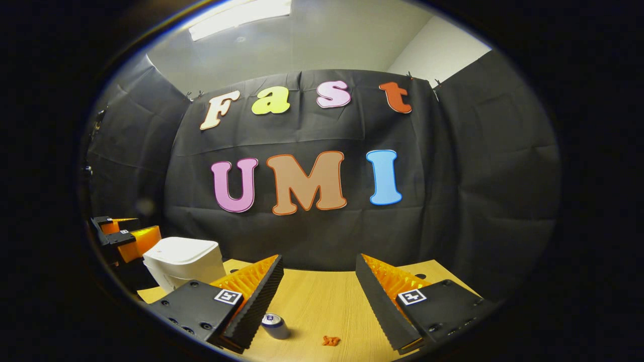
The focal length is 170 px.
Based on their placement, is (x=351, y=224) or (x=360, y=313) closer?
(x=360, y=313)

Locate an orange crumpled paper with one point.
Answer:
[331, 341]

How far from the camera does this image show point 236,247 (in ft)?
2.454

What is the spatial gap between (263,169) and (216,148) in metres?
0.337

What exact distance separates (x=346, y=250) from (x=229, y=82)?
146.8cm

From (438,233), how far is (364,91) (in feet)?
3.119

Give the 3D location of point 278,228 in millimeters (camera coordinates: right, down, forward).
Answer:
(-172, 164, 733)

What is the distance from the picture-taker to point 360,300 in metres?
0.432

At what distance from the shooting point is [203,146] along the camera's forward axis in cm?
73.2

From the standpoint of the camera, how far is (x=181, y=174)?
2.322 ft

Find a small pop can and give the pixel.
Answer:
(274, 326)

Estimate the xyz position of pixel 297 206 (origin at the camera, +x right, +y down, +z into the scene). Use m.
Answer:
(-0.081, 0.047, 0.725)

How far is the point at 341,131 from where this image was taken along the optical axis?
71.6 cm

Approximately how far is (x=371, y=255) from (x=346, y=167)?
0.469 m

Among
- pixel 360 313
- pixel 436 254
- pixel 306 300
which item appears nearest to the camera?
pixel 360 313

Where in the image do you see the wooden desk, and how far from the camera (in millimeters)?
(322, 301), 444 millimeters

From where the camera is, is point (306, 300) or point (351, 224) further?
point (351, 224)

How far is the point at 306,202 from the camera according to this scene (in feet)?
2.352

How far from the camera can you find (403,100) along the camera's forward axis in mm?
714

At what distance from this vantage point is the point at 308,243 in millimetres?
721
